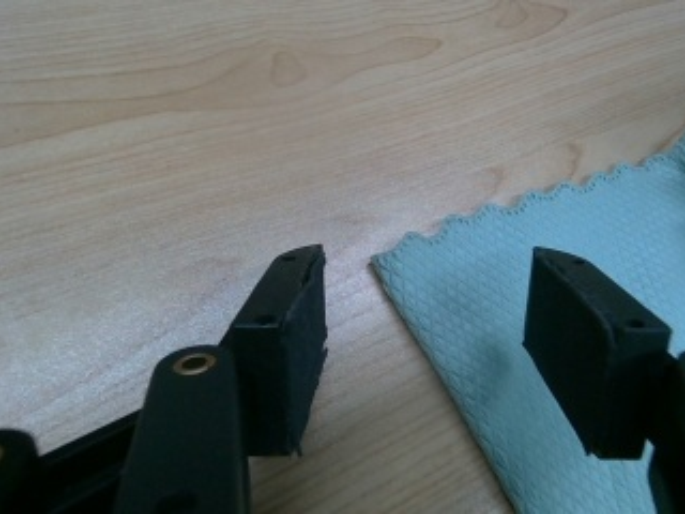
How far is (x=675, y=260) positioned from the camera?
13.4 cm

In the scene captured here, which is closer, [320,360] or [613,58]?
[320,360]

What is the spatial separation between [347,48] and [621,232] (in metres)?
0.107

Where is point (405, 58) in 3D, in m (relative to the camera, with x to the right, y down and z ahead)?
(0.022, -0.068, 0.158)

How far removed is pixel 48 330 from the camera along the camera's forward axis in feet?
0.337

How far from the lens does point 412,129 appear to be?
0.470 ft

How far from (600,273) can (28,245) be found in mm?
121

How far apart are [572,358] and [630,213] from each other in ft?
0.295

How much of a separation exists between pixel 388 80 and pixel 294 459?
11.7cm

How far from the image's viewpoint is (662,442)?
6.2 cm

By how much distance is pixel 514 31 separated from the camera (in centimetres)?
17.5

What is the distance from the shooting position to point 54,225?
0.373 feet

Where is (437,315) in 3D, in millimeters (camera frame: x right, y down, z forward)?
(24, 15, 115)

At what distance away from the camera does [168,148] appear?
12.8 centimetres

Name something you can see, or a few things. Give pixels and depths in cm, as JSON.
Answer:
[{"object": "cloth", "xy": [677, 279], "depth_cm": 13.0}]

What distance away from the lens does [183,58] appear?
0.471 feet

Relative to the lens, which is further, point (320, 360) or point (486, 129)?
point (486, 129)

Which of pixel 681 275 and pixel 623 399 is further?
pixel 681 275
